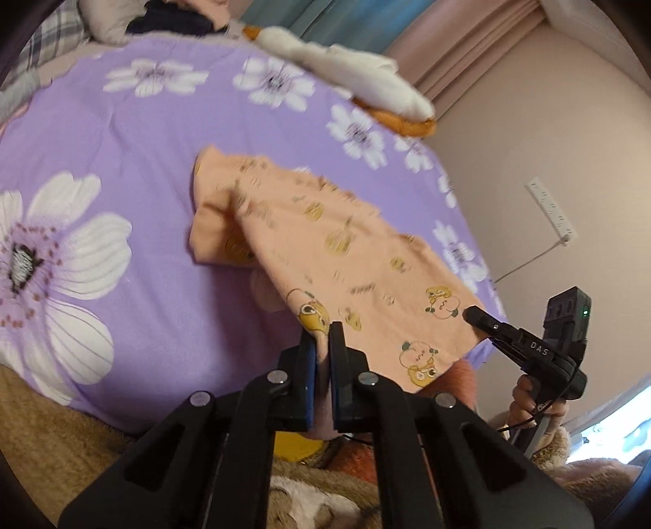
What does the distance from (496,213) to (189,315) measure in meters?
1.50

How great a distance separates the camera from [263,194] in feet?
0.95

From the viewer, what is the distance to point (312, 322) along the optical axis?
4.16 inches

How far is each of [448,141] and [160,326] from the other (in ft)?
6.22

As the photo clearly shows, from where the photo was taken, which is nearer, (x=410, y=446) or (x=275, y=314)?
(x=410, y=446)

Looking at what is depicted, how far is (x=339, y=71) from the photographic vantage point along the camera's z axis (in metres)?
0.67

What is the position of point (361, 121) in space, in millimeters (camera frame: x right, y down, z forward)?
(112, -466, 707)

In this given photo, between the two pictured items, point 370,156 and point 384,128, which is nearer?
point 370,156

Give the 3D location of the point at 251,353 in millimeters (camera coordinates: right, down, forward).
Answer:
(-63, 74, 196)

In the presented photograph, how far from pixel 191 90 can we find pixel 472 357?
2.791 feet

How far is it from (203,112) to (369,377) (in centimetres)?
47.0

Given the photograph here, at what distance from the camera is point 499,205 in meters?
1.15

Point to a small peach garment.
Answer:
(325, 240)

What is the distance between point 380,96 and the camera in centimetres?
71.0

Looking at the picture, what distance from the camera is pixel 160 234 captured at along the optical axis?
0.20 metres

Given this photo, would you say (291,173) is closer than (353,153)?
Yes

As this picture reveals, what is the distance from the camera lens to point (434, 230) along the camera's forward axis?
0.67 metres

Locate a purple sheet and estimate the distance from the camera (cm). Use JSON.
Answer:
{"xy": [134, 134], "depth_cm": 22.7}

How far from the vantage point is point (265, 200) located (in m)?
0.28
